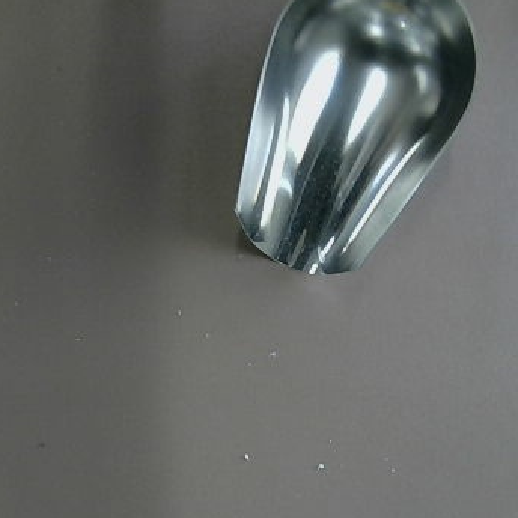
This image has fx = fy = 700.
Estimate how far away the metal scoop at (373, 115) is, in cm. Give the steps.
Real size ≈ 9.2 cm
Edge pixels: (259, 84), (449, 136)
Apparent size = √((449 − 259)² + (136 − 84)²) = 197 px
Distance = focal length × real size ÷ apparent size = 700 × 9.2 ÷ 197 = 32.7 cm
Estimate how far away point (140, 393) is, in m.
0.359
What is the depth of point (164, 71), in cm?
35.4
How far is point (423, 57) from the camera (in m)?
0.326
